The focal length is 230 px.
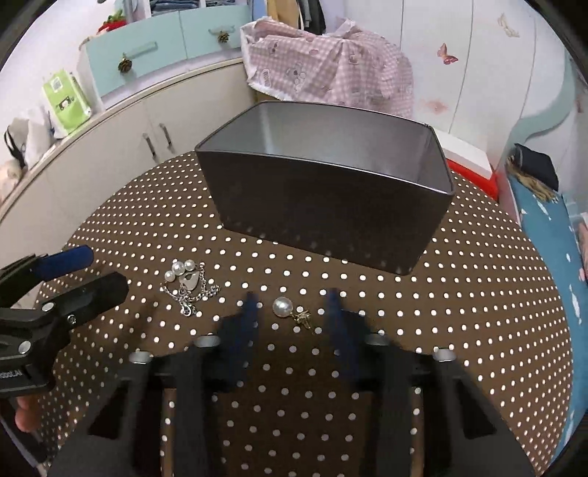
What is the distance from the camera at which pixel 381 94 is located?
732 millimetres

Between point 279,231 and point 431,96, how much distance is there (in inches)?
55.74

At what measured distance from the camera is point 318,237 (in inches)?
5.38

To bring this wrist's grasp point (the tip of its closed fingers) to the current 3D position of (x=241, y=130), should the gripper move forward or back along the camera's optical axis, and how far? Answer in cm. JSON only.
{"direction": "forward", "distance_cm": 2.4}

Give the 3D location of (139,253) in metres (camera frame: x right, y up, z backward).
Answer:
(-0.125, -0.008, -0.159)

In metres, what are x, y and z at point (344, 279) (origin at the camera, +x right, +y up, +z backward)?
(0.034, -0.021, -0.137)

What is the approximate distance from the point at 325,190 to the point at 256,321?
0.262ft

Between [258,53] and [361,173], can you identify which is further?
[258,53]

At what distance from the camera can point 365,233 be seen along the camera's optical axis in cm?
12.0

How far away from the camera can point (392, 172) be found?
17.6 cm

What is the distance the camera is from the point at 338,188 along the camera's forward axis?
10.3 cm

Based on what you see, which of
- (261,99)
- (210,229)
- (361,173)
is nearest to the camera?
(361,173)

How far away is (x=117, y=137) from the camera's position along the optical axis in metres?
0.49

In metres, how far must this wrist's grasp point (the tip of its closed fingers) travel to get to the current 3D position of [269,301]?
0.01

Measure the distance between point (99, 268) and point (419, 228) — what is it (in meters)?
0.24

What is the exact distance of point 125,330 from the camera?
11.8cm

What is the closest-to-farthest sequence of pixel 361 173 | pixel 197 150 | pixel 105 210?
pixel 361 173 → pixel 197 150 → pixel 105 210

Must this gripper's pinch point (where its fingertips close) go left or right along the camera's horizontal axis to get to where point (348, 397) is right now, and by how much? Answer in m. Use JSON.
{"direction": "right", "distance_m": 0.028}

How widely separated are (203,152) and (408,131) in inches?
5.76

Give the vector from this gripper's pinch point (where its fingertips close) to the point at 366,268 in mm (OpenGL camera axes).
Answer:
(48, 21, -11)

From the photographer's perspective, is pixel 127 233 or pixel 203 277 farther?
pixel 127 233

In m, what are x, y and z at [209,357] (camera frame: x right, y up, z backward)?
(-0.029, -0.041, -0.071)

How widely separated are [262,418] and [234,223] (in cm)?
12.6

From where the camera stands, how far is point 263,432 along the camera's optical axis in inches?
3.28

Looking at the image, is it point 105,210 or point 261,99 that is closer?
point 105,210

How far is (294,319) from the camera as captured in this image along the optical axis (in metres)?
0.12

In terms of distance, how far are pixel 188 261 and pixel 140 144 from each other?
0.69 m
